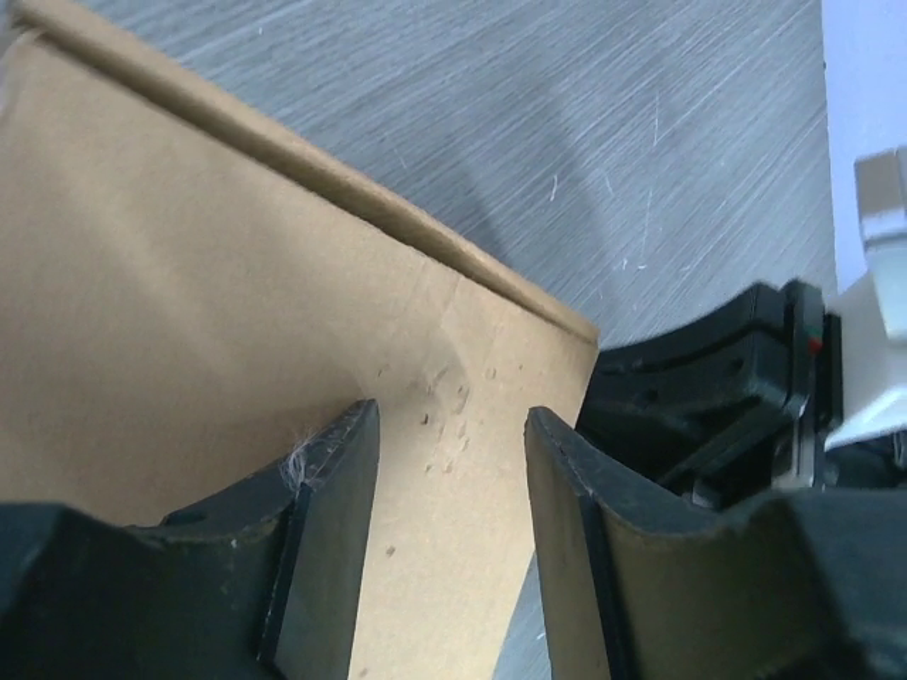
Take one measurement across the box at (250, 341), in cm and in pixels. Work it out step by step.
Real span: about 8.5 cm
Opposite edges: (163, 513), (341, 165)
Span in the image = sqrt((341 - 163)^2 + (513 - 165)^2) = 391 px
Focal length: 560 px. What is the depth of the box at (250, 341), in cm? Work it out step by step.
Depth = focal length * real span / span in the image = 560 * 8.5 / 391 = 12.2 cm
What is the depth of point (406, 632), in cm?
16.7
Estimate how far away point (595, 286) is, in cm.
29.5
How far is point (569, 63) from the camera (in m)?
0.255
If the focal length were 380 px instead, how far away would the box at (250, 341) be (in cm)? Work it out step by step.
Depth = focal length * real span / span in the image = 380 * 8.5 / 391 = 8.3 cm
